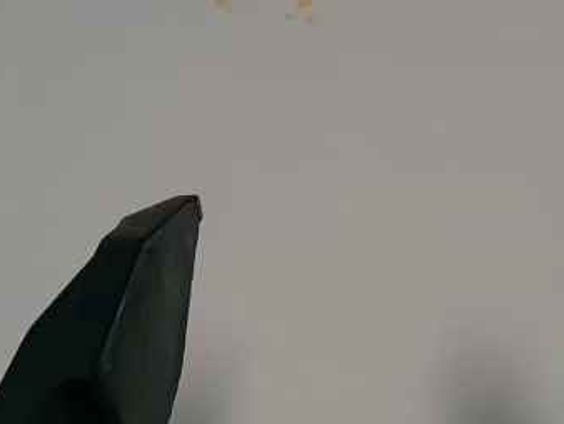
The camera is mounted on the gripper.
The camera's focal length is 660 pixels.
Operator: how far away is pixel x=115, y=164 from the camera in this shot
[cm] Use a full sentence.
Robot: The depth of pixel x=115, y=164 is 25 cm.
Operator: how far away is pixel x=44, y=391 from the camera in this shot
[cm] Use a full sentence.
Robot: The depth of pixel x=44, y=391 is 8 cm.
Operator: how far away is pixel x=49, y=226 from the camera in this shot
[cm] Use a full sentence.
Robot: The depth of pixel x=49, y=226 is 23 cm.
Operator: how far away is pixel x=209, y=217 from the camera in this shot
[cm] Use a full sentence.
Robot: The depth of pixel x=209, y=217 is 23 cm.
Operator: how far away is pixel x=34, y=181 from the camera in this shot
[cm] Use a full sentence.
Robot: The depth of pixel x=34, y=181 is 25 cm.
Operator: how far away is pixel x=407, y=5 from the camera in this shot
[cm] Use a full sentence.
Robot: The depth of pixel x=407, y=5 is 31 cm.
